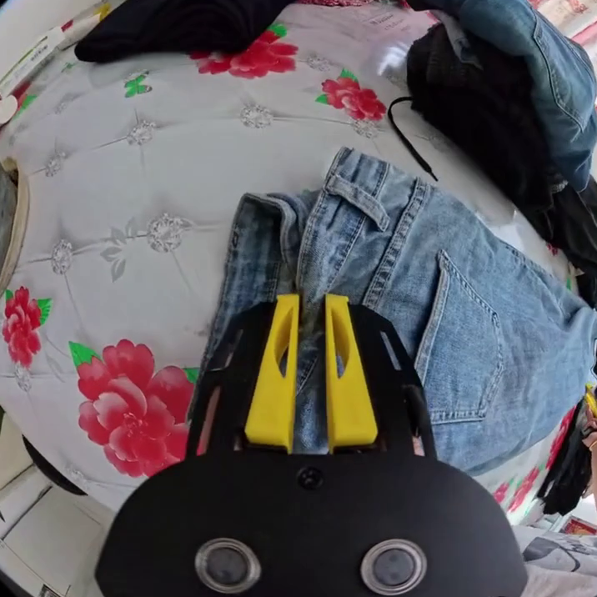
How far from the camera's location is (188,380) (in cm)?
17.7

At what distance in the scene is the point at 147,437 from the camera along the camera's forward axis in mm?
164

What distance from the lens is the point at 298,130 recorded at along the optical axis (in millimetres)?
203

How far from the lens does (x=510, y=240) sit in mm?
261

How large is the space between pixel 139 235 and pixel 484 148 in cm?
41.6

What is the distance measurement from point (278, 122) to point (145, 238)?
169mm

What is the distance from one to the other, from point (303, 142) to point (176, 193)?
130 mm

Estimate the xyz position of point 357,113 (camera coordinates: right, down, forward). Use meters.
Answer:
(0.065, -0.216, 0.218)

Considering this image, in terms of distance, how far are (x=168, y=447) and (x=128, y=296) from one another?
5.35 inches

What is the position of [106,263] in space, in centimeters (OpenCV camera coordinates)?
(-17.1, -3.0, 16.7)

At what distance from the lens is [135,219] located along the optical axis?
173 millimetres

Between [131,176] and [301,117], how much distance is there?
181 mm

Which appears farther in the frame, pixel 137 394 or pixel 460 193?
pixel 460 193

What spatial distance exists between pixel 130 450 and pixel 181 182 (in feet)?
0.82

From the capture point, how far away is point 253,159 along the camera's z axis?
0.635 feet

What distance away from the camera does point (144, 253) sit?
17.4 centimetres

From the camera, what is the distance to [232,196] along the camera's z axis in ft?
0.62

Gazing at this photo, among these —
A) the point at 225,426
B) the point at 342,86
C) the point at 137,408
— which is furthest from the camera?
the point at 342,86

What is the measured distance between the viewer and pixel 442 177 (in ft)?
0.78

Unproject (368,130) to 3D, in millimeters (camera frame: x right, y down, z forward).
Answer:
(77, -192, 219)

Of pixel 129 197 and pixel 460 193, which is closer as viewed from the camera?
pixel 129 197

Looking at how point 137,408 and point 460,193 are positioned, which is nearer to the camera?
point 137,408

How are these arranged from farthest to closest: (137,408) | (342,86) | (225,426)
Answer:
(342,86) → (137,408) → (225,426)
